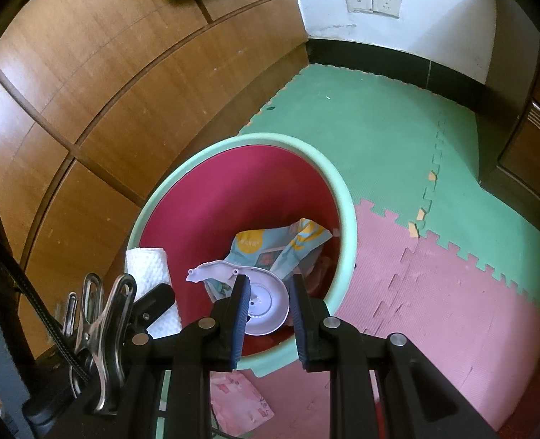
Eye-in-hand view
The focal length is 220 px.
By my estimate, the pink packet at pixel (x=234, y=403) is 29 centimetres from the camera.
For the towel at pixel (x=147, y=266) versus pixel (x=335, y=92), closer to the camera is the towel at pixel (x=147, y=266).
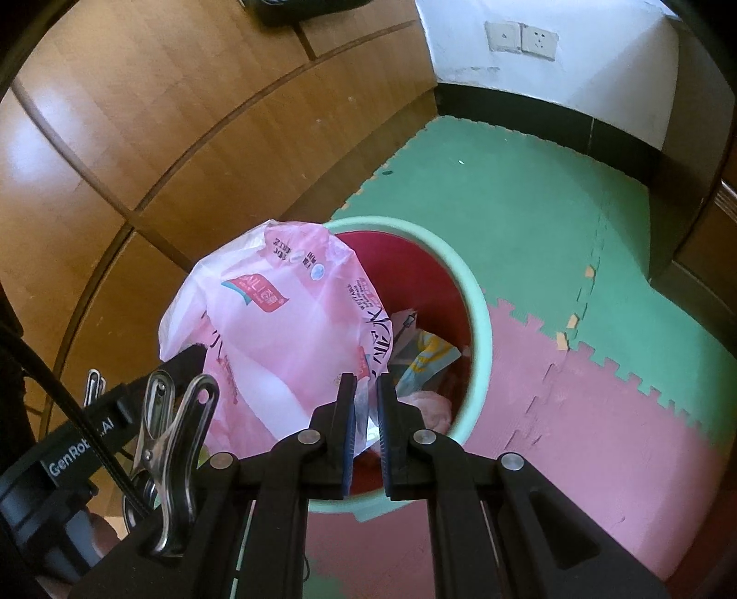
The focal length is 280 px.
By my estimate, the red bin at pixel (x=428, y=281) is 25 centimetres from the camera.
For the green-rimmed bin at pixel (x=479, y=322) versus the foam floor mat at pixel (x=529, y=221), closer to the camera is the green-rimmed bin.
